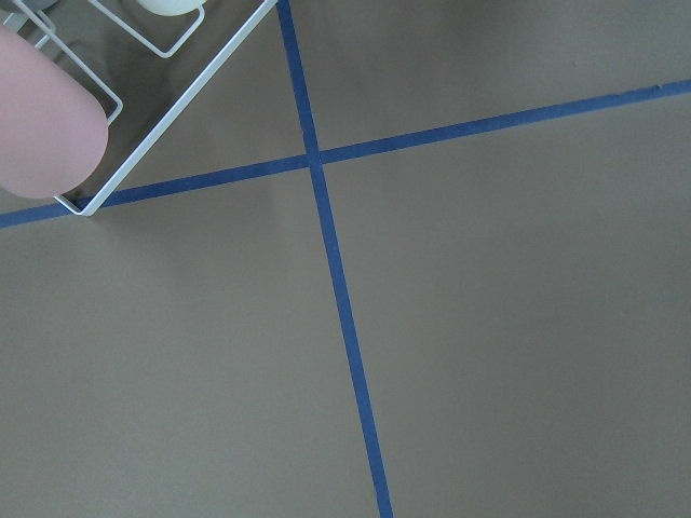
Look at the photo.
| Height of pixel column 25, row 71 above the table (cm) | 11.5 |
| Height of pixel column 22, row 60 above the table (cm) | 11.6 |
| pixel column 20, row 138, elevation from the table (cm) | 10.6 |
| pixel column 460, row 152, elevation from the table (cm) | 0.0 |
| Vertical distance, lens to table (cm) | 37.1 |
